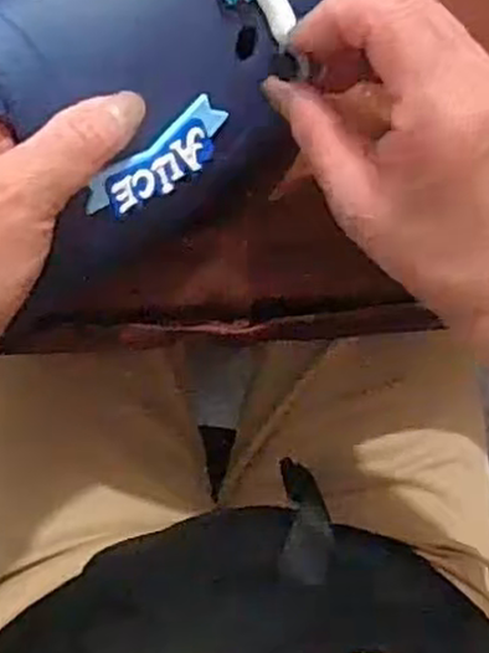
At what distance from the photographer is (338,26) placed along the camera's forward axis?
0.28 metres

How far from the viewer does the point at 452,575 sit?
0.47 metres

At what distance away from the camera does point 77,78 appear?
11.34 inches

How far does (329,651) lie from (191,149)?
193 mm

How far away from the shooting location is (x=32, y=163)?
269mm

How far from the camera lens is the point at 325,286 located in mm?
373

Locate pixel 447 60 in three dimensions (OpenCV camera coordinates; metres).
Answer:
(0.064, -0.084, 0.268)

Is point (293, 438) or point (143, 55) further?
point (293, 438)

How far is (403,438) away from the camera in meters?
0.48

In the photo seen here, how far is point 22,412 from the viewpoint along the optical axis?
455 mm

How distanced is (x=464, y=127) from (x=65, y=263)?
18.3cm

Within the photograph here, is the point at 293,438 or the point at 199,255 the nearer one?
the point at 199,255

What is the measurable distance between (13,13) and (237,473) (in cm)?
32.8

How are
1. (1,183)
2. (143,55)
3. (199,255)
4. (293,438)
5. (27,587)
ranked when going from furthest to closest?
(293,438) → (27,587) → (199,255) → (143,55) → (1,183)

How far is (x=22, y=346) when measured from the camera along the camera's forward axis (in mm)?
375

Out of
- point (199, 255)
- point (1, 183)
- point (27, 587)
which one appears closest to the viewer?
point (1, 183)

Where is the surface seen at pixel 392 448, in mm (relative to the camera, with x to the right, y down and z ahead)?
(85, 70, 484)

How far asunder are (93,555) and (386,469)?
170 millimetres

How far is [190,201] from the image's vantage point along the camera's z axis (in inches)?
14.72

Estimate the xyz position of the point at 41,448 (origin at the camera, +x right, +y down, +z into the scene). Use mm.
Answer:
(-111, 67, 457)

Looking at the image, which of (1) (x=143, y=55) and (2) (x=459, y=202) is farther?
(1) (x=143, y=55)

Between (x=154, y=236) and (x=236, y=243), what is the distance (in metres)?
0.04

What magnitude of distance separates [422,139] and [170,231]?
0.14 m
